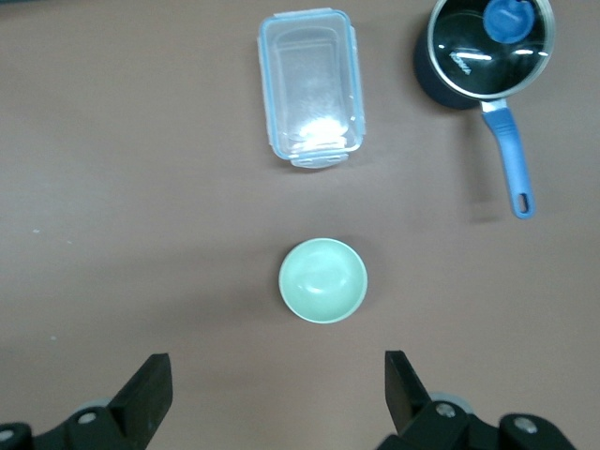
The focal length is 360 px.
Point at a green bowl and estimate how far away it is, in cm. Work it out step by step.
Pixel: (323, 272)
Edge pixels: (279, 280), (367, 280)
Apparent size = 367 - 279 = 88 px
Actual size: about 14.1 cm
Depth = focal length * actual size / apparent size = 360 * 14.1 / 88 = 57.7 cm
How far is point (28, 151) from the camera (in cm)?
60.8
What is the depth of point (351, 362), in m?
0.631
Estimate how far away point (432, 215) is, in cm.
60.8
